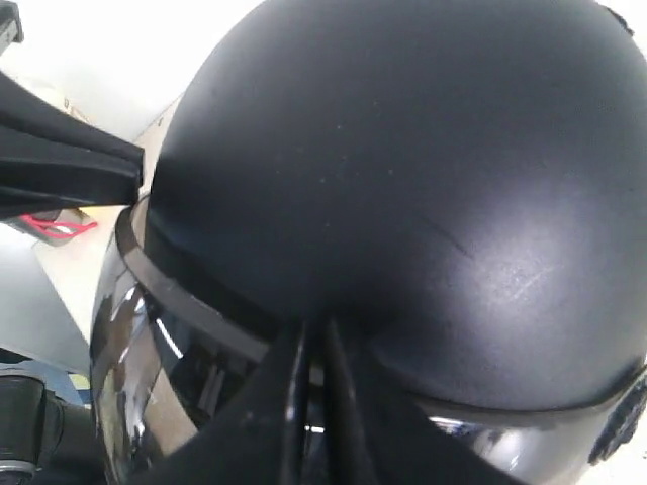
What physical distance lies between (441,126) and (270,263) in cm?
5.1

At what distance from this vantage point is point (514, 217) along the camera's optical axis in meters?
0.113

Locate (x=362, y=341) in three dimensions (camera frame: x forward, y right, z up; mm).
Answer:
(103, 8, -25)

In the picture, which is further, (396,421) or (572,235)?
(572,235)

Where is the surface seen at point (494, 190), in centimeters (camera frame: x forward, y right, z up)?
(11.3, 3.9, 0.6)

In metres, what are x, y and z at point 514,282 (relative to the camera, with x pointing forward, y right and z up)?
(0.113, 0.043, -0.014)

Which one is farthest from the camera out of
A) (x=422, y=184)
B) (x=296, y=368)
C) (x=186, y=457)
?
(x=422, y=184)

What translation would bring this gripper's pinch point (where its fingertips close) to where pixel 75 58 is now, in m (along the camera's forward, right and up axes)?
(0.659, -0.382, 0.281)

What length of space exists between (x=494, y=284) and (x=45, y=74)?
848mm

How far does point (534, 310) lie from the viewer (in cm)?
11.4

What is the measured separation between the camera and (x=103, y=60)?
0.803 m

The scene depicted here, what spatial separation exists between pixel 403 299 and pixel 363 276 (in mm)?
10

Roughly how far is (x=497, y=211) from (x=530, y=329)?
1.12 inches

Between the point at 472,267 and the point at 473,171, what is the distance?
2.2 cm

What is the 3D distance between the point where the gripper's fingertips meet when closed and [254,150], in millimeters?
52

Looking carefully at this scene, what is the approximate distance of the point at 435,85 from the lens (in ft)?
0.393

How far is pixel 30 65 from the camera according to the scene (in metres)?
0.758

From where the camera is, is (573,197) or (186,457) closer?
(186,457)

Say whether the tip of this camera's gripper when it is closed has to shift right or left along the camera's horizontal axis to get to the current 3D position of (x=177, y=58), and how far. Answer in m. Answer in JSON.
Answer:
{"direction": "left", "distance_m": 0.248}

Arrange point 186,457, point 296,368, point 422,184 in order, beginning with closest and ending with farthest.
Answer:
1. point 186,457
2. point 296,368
3. point 422,184

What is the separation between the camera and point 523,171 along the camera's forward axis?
11.5cm

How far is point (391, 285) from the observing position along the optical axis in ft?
0.368

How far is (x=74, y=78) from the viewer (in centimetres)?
80.4

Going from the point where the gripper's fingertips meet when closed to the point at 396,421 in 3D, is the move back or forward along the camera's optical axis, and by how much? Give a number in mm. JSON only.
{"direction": "back", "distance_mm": 45}

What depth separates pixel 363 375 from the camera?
0.293 feet
